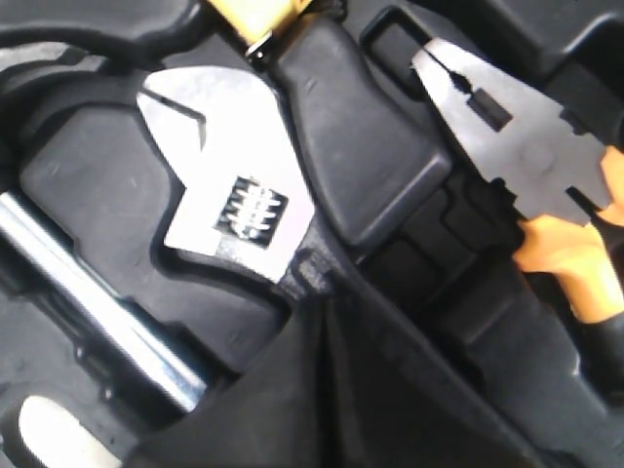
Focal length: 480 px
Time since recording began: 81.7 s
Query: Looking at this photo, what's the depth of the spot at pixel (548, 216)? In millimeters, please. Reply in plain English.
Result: That's 126 millimeters.
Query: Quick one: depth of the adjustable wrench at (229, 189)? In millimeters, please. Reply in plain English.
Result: Close to 127 millimeters.
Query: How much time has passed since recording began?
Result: 81.7 seconds have passed since recording began.
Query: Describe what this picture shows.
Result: A close-up of a black moulded tool case holding an adjustable wrench, a pair of pliers with orange and black grips, a shiny metal rod and part of a yellow object.
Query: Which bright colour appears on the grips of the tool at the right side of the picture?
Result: Orange
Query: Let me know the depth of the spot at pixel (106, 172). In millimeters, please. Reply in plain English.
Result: It's 133 millimeters away.
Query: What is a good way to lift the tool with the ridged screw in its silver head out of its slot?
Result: Grip it firmly by its dark handle and lift it straight up out of the moulded recess.
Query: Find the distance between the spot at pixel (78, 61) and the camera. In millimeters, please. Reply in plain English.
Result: The camera is 132 millimeters from the spot at pixel (78, 61).
